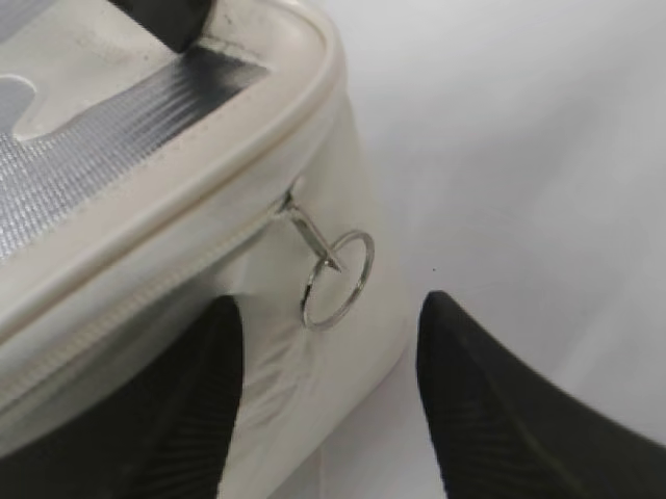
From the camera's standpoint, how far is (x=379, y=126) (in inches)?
11.39

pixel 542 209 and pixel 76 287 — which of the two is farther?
pixel 542 209

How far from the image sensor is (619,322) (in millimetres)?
203

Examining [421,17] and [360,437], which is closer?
[360,437]

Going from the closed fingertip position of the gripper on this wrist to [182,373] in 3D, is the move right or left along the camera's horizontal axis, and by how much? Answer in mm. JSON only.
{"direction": "left", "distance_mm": 24}

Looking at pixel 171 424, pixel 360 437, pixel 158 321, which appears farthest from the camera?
pixel 360 437

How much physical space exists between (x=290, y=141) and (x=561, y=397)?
63mm

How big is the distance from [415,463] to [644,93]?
207 mm

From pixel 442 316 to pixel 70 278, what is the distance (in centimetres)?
6.9

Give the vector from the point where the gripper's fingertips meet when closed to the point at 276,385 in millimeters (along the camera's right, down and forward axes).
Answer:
(-16, 20, 29)

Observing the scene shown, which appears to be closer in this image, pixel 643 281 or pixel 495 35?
pixel 643 281

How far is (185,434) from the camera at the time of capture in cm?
8.0

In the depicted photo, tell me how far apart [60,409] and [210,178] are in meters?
0.050

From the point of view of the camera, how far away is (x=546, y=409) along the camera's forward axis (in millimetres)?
74

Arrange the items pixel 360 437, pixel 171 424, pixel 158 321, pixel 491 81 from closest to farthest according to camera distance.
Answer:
pixel 171 424
pixel 158 321
pixel 360 437
pixel 491 81

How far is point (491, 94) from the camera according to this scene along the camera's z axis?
0.279 meters

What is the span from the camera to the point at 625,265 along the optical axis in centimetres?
21.4

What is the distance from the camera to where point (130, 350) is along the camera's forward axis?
0.324 feet

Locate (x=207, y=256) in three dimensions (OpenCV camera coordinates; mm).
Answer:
(-24, 5, 95)

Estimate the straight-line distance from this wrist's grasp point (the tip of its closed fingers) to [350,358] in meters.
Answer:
0.063

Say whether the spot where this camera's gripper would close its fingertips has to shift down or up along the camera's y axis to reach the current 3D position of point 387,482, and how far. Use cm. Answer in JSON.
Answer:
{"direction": "down", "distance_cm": 6.9}

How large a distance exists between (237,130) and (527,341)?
0.161 meters

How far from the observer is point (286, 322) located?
13.9 cm

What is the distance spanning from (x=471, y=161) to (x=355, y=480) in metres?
0.159

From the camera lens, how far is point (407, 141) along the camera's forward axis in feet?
0.913

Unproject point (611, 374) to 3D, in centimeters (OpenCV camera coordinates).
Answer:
(10.4, 5.5, 19.5)

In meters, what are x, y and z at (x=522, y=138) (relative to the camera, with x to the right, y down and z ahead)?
(0.095, -0.047, 0.260)
